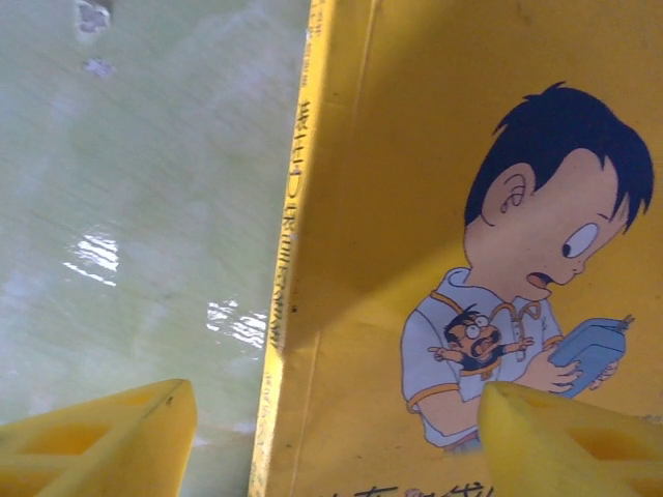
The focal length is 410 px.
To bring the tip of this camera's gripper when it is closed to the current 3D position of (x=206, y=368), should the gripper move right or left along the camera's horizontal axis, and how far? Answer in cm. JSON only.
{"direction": "left", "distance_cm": 3.4}

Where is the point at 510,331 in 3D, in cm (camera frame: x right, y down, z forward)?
(4.8, 2.3, 11.0)

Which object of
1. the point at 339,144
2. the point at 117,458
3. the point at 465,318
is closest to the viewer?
the point at 117,458

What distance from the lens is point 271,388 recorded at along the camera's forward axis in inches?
4.05

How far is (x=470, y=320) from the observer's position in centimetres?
10.6

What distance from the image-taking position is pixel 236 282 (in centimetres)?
10.1

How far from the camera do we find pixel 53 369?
0.326 feet

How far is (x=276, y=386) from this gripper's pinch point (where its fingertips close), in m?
0.017

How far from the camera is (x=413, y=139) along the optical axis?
0.087 m

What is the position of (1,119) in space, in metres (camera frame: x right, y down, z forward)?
(-0.066, -0.026, 0.081)

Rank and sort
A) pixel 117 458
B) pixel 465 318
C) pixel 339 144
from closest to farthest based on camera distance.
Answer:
1. pixel 117 458
2. pixel 339 144
3. pixel 465 318

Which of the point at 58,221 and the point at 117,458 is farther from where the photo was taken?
the point at 58,221

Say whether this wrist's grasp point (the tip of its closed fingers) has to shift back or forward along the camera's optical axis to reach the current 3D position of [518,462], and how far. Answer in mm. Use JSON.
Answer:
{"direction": "back", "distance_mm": 20}

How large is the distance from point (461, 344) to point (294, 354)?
44mm

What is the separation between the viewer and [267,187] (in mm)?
95

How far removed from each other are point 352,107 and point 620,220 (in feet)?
0.254

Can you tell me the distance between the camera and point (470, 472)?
124mm

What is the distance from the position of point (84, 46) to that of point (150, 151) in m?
0.023

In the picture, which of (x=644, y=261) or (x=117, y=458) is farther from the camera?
(x=644, y=261)

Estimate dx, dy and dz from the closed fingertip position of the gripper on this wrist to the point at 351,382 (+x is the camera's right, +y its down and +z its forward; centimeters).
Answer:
(0.4, 0.5, 0.9)

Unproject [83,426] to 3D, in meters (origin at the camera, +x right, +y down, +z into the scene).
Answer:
(-0.044, 0.031, 0.071)

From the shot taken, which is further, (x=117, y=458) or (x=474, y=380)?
(x=474, y=380)

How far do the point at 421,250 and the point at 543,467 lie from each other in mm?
48

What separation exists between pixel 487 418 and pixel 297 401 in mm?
45

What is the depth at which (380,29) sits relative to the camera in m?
0.079

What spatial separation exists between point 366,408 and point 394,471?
0.026 meters

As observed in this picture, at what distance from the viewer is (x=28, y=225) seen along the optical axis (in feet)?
0.288
